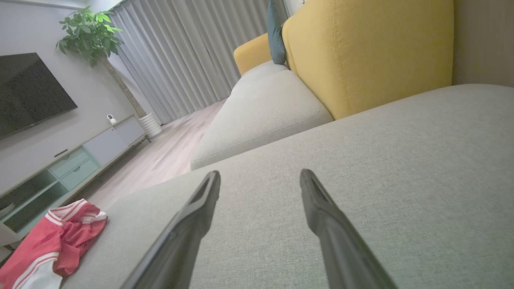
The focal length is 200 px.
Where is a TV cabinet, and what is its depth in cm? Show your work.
Position in the image: (68, 164)
Edges: (52, 162), (77, 192)
Size in the image = sqrt((77 - 52)^2 + (192 - 162)^2) = 39 px
Real size: about 36.1 cm
Distance from the camera = focal length * real size / size in the image = 200 * 36.1 / 39 = 185.1 cm
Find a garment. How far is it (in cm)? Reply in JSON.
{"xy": [56, 241], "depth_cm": 38.6}
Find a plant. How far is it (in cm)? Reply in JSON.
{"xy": [88, 32], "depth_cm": 257.3}
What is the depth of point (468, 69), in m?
0.467
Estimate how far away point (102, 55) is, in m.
2.938
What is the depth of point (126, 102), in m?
3.379
